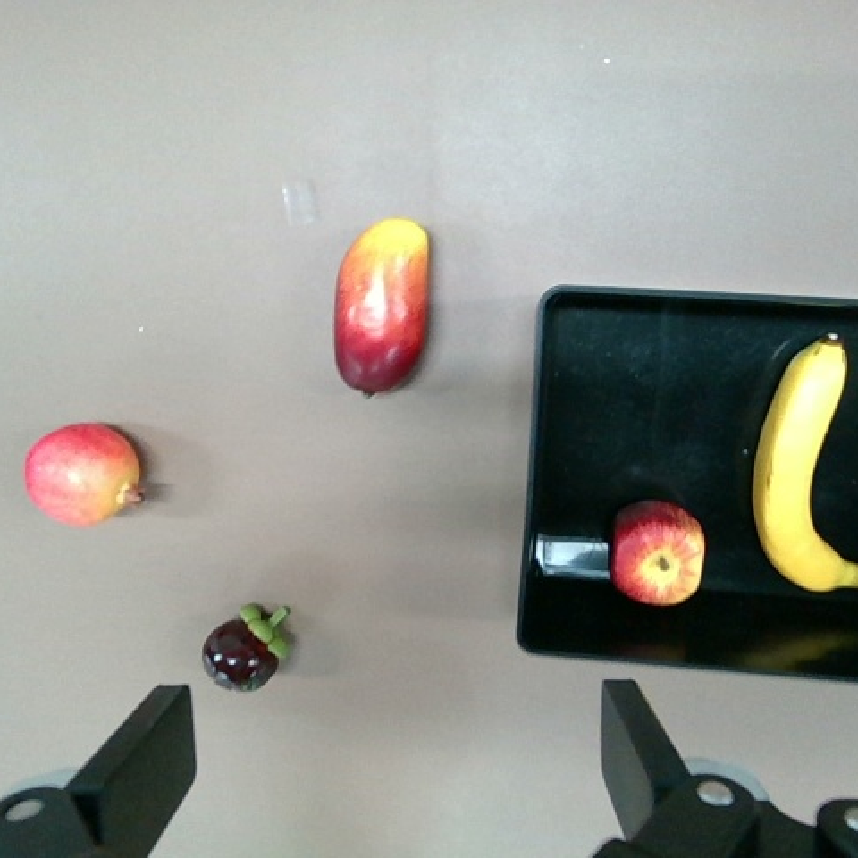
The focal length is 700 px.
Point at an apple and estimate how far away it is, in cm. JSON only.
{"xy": [660, 540], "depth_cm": 47.5}
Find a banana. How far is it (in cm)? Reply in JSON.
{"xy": [810, 388], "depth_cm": 46.2}
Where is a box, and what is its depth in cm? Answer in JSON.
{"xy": [656, 383], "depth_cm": 50.7}
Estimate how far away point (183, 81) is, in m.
0.49
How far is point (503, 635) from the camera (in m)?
0.57
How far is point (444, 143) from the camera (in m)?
0.48
